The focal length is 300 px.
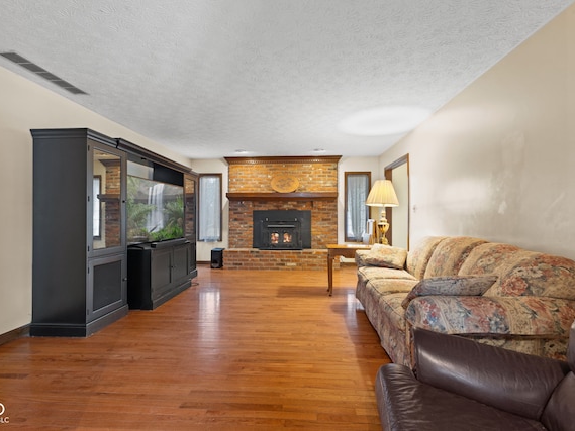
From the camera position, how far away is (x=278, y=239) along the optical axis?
6503mm

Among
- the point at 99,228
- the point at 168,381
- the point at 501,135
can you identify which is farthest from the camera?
the point at 99,228

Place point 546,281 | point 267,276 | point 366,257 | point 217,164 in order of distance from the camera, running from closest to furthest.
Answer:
point 546,281 → point 366,257 → point 267,276 → point 217,164

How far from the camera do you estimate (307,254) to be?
243 inches

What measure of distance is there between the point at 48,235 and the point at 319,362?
2.72 m

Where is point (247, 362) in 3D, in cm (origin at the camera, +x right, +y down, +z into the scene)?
(-31, 113, 228)

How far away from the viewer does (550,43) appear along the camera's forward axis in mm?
1987

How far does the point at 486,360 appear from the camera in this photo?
120cm

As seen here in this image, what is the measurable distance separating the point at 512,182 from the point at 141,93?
141 inches

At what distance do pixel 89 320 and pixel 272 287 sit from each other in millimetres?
2490

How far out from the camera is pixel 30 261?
9.36 feet

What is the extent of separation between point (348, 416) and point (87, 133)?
312 cm

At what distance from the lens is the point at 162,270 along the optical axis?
3.89 m

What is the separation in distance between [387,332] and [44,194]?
3.30 metres

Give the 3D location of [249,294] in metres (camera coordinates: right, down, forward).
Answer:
(-0.55, 1.13, 4.26)

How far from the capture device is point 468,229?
9.84 feet

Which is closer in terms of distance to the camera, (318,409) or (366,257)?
(318,409)

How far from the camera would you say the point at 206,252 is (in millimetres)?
6783

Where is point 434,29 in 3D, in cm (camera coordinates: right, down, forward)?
(102, -129, 208)

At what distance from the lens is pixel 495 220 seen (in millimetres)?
2588

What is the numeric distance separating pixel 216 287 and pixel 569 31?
4.61 metres

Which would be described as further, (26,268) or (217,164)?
(217,164)

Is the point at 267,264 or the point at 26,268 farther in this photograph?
the point at 267,264
